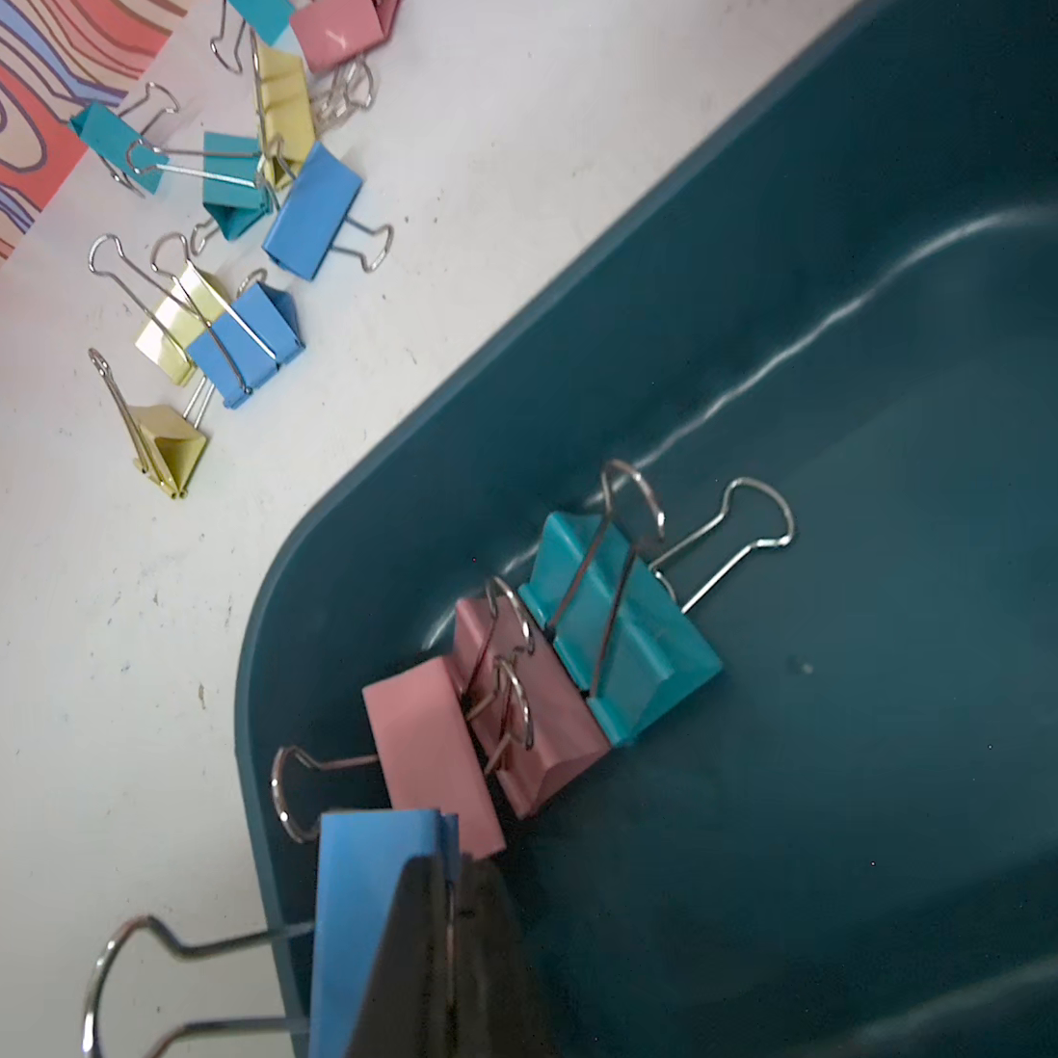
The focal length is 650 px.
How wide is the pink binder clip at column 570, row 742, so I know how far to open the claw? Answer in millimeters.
roughly 30 mm
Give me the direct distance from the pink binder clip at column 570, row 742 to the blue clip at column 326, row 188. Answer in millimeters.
roughly 251 mm
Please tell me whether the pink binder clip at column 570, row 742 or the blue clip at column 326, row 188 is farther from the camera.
the blue clip
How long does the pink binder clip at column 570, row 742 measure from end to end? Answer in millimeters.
roughly 54 mm
